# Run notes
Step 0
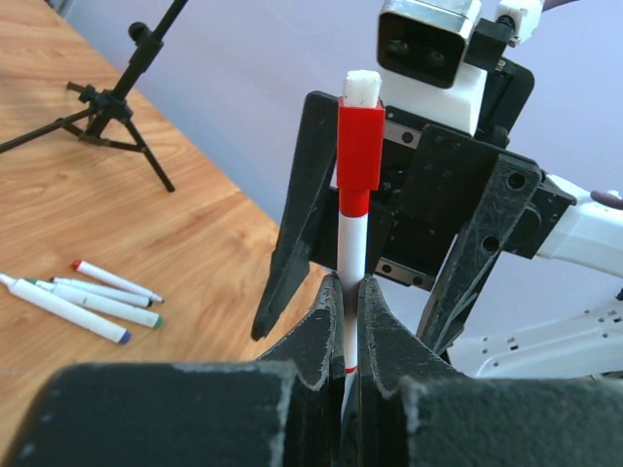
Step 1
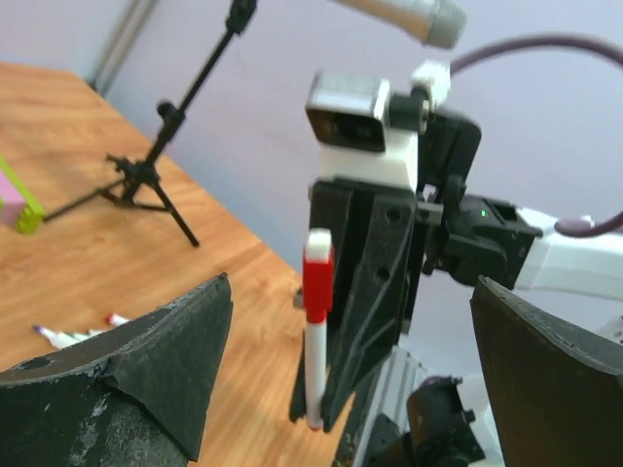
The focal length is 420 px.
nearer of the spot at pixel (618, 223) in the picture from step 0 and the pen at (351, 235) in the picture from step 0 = the pen at (351, 235) in the picture from step 0
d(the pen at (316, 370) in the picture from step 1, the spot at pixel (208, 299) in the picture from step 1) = 0.085 m
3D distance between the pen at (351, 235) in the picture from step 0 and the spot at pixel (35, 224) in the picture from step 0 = 0.375 m
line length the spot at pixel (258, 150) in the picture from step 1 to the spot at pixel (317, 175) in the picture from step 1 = 0.117 m
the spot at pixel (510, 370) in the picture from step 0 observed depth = 0.392 m
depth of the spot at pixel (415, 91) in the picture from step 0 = 0.203 m
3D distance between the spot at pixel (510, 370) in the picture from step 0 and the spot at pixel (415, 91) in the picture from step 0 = 0.313 m
